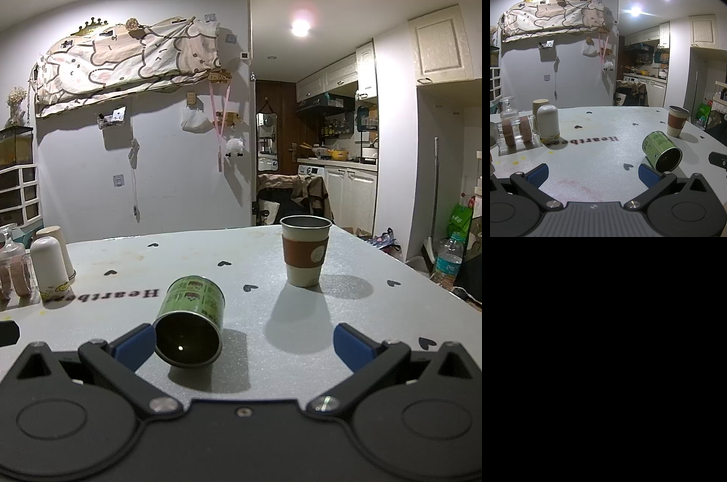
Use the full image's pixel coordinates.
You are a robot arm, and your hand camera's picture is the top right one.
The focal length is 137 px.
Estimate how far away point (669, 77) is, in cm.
174.9
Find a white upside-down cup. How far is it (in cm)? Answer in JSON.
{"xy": [548, 124], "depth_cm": 36.0}
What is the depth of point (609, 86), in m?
1.293
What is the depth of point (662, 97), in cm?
198.9
